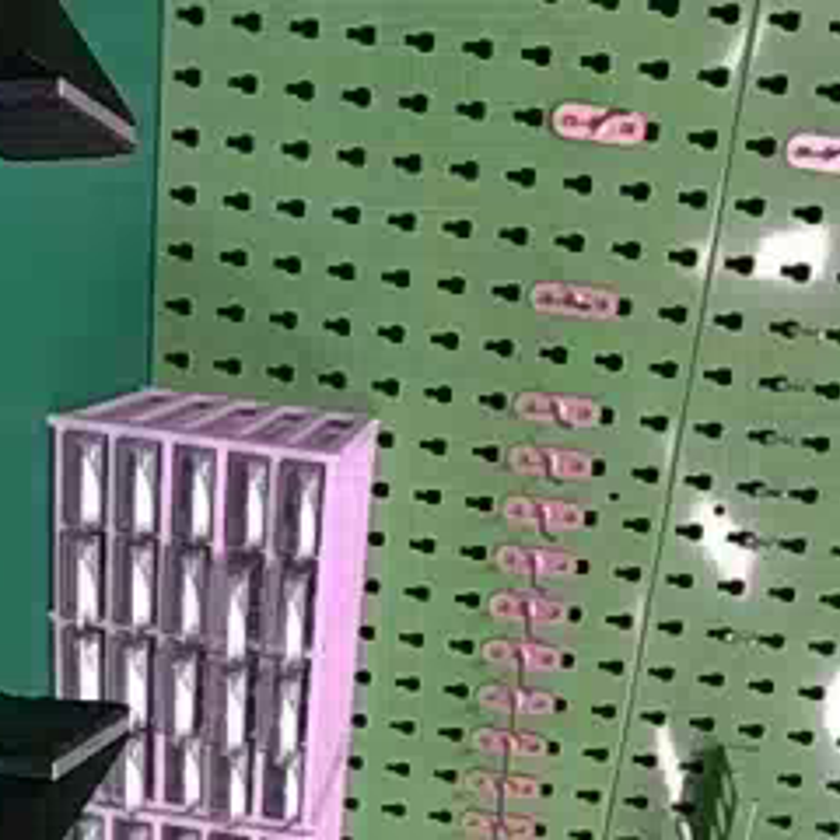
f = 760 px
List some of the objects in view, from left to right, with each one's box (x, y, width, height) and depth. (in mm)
1. pink pegboard hook: [466, 770, 76, 28], 779 mm
2. pink pegboard hook: [472, 728, 78, 28], 768 mm
3. pink pegboard hook: [480, 686, 80, 32], 759 mm
4. pink pegboard hook: [483, 637, 81, 35], 747 mm
5. pink pegboard hook: [490, 592, 77, 34], 737 mm
6. pink pegboard hook: [497, 546, 81, 32], 728 mm
7. pink pegboard hook: [504, 497, 84, 39], 716 mm
8. pink pegboard hook: [508, 444, 87, 39], 709 mm
9. pink pegboard hook: [514, 392, 88, 38], 697 mm
10. pink pegboard hook: [532, 280, 91, 42], 677 mm
11. pink pegboard hook: [553, 102, 95, 45], 644 mm

